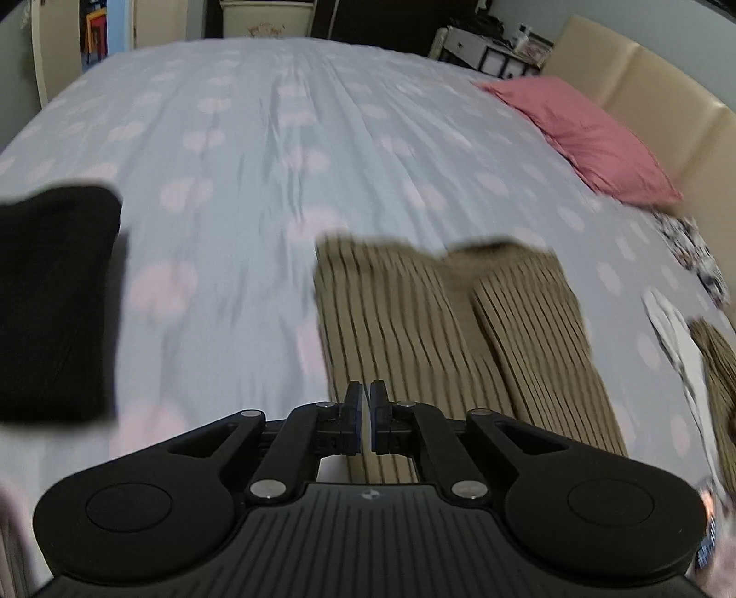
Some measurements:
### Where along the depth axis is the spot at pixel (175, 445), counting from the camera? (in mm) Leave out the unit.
71

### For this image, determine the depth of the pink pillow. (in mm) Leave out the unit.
776

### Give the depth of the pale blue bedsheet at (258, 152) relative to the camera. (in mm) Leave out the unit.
445

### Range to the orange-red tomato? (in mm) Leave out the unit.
orange-red tomato not found

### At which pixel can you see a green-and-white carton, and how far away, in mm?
not in view

